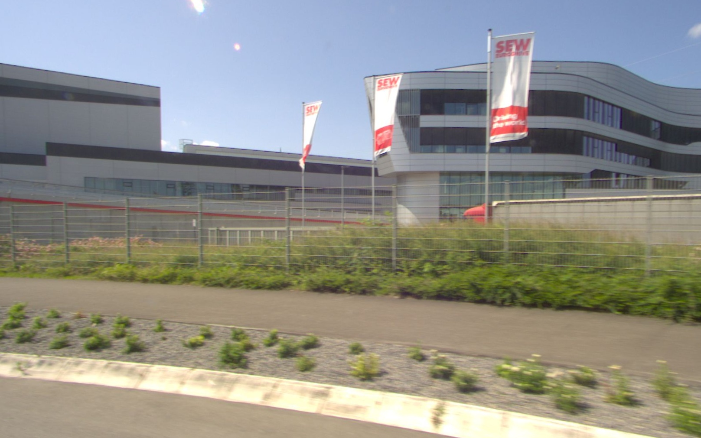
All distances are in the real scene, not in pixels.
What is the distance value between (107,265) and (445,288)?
959cm

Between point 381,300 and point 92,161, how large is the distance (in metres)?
68.9

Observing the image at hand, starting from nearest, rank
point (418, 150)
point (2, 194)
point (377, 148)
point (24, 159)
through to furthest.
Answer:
1. point (377, 148)
2. point (2, 194)
3. point (418, 150)
4. point (24, 159)

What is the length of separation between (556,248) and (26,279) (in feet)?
43.0

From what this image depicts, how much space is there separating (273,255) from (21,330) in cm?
496

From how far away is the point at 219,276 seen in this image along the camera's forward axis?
31.6 ft

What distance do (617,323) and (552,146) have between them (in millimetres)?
46723

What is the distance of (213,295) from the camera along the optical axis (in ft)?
28.1

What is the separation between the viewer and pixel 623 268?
6876mm

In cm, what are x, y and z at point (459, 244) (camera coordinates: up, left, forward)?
(-49, -219, 841)

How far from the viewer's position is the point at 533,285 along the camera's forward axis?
679 cm

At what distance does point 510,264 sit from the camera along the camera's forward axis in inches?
300

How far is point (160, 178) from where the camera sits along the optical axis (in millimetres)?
68551

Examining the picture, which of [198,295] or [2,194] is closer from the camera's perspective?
[198,295]

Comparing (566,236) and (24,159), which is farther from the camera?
(24,159)

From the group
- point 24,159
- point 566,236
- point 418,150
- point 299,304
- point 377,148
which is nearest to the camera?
point 299,304

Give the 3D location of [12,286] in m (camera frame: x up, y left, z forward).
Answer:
(-1.57, 8.14, 10.52)

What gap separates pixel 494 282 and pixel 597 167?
5124 cm

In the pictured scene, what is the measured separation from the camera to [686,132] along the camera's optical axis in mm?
64760

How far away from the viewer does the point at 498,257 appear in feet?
25.7

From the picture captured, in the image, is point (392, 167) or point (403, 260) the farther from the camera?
point (392, 167)

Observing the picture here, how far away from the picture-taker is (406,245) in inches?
350

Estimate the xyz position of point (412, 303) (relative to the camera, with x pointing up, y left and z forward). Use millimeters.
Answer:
(-1417, -1082, 7285)
